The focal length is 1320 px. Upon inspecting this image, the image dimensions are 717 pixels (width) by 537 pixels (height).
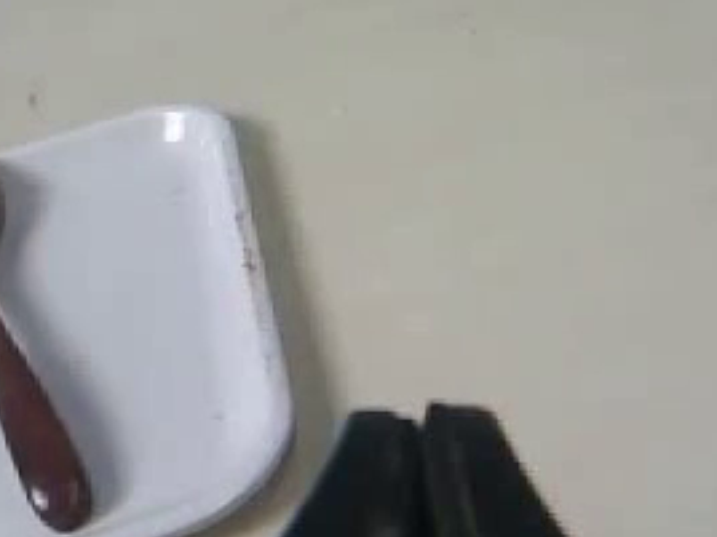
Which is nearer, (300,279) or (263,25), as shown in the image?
(300,279)

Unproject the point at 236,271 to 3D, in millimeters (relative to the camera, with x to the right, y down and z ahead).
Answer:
(-36, 1, 400)

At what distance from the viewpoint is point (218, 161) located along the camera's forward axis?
44.3 centimetres

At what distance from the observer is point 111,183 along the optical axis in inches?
18.02

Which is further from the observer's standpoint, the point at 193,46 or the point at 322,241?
the point at 193,46

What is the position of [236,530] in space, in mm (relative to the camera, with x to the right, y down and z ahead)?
(-30, 65, 338)

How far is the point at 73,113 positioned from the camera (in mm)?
504

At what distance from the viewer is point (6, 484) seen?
0.36 m

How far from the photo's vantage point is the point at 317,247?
0.41 metres

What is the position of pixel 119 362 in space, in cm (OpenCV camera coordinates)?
(-6.9, 2.7, 39.0)

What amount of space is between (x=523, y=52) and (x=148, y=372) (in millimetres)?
177

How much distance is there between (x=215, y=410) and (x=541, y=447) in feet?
0.30

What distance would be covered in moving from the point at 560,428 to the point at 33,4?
352 mm

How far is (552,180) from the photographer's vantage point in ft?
1.33

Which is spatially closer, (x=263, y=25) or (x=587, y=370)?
(x=587, y=370)

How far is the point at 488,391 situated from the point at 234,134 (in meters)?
0.16

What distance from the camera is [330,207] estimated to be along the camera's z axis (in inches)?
16.61

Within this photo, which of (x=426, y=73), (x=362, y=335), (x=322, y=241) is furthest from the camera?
(x=426, y=73)

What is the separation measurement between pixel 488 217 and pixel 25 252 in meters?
0.15

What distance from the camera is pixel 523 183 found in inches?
16.05

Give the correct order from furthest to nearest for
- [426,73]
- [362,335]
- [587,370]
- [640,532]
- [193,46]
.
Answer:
[193,46], [426,73], [362,335], [587,370], [640,532]

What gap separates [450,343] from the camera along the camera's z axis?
0.36 metres

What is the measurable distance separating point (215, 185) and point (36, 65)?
0.14 m
